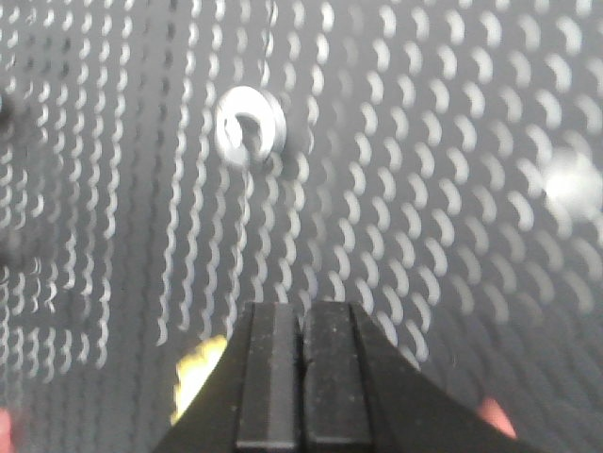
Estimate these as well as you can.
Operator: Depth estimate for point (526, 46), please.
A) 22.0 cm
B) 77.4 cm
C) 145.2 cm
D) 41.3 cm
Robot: A)
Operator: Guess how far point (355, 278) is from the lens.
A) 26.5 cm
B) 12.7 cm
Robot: A)
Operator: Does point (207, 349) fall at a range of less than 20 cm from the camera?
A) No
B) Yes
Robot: A)
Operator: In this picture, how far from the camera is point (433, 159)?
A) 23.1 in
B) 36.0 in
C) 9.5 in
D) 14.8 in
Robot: C)
